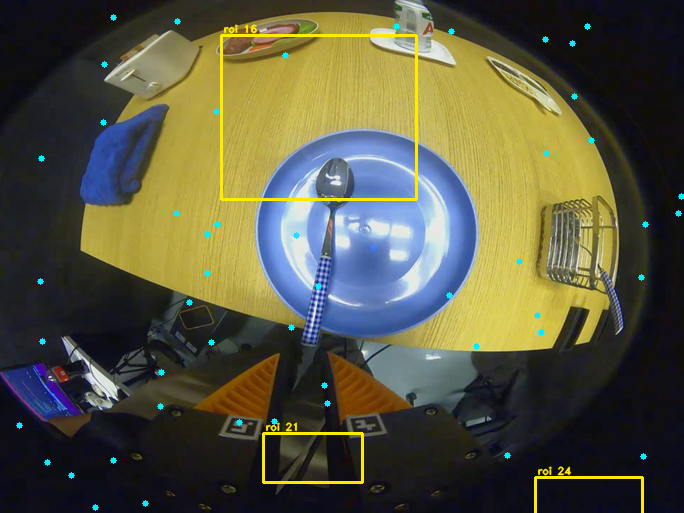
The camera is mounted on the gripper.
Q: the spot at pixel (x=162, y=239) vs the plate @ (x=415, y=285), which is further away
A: the spot at pixel (x=162, y=239)
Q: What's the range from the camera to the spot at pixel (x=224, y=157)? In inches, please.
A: about 9.7 inches
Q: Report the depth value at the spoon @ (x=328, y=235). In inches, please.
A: about 8.9 inches
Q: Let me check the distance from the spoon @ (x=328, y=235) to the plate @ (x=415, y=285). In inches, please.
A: about 4.0 inches
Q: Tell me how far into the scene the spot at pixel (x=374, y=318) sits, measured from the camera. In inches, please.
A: about 8.6 inches
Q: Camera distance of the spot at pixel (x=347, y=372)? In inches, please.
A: about 4.6 inches
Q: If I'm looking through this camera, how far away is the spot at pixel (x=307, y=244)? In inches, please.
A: about 9.2 inches
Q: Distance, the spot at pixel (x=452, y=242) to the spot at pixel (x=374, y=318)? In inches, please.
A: about 4.6 inches
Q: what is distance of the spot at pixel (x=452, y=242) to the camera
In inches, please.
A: about 8.5 inches
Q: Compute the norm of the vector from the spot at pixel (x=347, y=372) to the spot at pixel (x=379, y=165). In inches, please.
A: about 8.4 inches
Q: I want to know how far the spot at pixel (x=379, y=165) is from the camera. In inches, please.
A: about 8.8 inches
